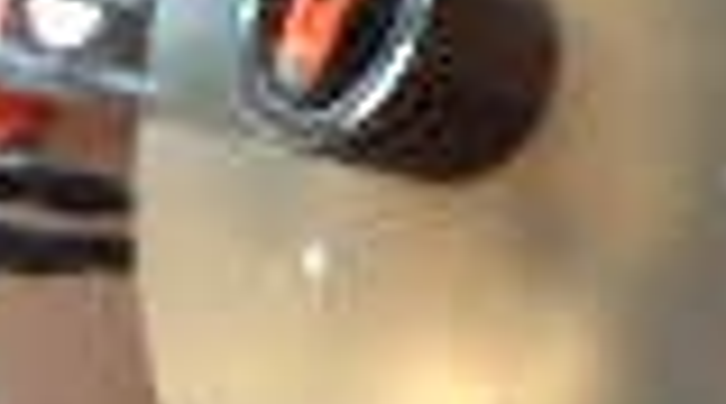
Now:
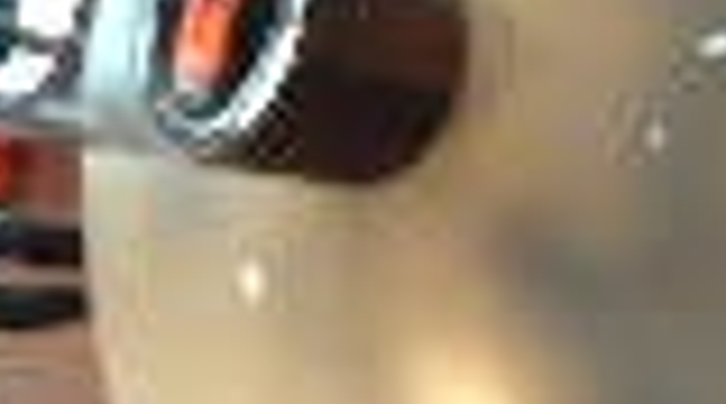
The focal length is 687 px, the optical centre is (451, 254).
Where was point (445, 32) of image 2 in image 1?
[535, 41]
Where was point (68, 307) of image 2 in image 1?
[91, 258]
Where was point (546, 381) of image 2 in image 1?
[591, 375]
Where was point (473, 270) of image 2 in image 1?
[535, 267]
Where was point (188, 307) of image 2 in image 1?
[248, 281]
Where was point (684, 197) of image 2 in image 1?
out of view
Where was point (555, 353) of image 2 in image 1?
[609, 356]
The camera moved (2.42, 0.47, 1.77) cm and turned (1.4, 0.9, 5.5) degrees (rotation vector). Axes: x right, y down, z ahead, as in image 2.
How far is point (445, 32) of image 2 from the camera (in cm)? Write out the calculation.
Match in image 1: (535, 41)
Lens distortion: small
Corrected for the turn = (535, 41) rotated by (-1.4, -0.9, -5.5) degrees = (504, 53)
Disparity in x = 504 - 445 = 59 px
Pixels from centre = 504 - 451 = 53 px
Depth = (focal length * move right - pixels from centre * move ahead) / disparity = (687 * 2.42 - 53 * 1.77) / 59 = (1662.54 - 93.81) / 59 = 1568.73 / 59 = 26.6 cm
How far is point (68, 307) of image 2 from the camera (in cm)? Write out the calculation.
Match in image 1: (91, 258)
Lens distortion: too large to triangulate
Estimated depth ~ 159.0 cm
